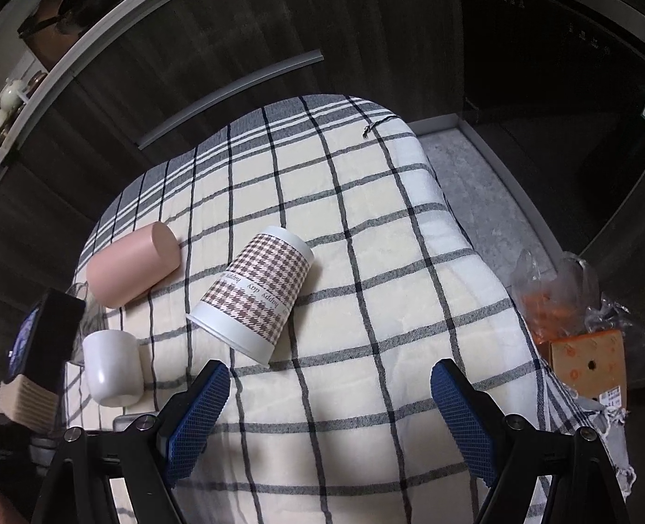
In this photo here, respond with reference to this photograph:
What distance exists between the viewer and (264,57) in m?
0.582

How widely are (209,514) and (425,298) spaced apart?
26.4 centimetres

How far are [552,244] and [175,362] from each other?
2.753 feet

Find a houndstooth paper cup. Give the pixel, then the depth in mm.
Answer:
(256, 292), 184 mm

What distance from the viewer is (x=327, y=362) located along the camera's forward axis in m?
0.204

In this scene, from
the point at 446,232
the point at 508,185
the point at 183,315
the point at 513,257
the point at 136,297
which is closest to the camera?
the point at 446,232

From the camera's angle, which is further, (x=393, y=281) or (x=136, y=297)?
(x=136, y=297)

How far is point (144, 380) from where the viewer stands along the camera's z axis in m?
0.242

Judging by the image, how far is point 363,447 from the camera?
0.548 feet

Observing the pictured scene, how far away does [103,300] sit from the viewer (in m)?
0.253

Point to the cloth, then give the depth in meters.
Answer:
[372,319], 0.210 meters

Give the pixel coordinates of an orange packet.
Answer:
[586,361]

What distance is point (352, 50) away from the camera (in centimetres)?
60.3

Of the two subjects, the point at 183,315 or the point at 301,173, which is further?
the point at 301,173

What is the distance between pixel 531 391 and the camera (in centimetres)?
14.5

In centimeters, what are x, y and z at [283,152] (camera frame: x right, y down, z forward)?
(-4.8, -13.4, 33.1)

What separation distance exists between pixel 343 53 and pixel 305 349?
2.426 ft

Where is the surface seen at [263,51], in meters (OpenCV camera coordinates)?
(-0.151, -0.532, 0.568)

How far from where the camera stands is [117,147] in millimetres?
648

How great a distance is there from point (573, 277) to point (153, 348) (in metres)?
0.727
